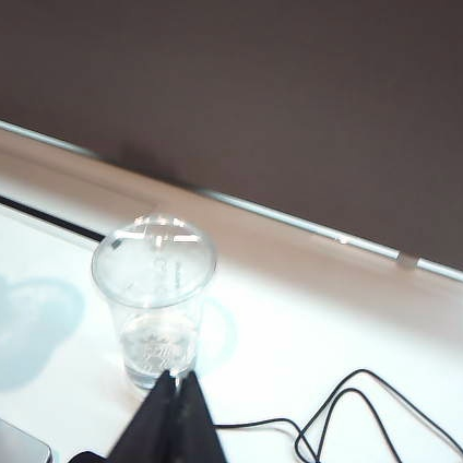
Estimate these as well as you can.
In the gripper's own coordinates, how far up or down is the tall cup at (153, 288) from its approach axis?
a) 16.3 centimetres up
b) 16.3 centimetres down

b

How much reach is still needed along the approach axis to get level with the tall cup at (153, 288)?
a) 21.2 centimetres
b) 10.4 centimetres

a

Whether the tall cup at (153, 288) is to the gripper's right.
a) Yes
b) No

b

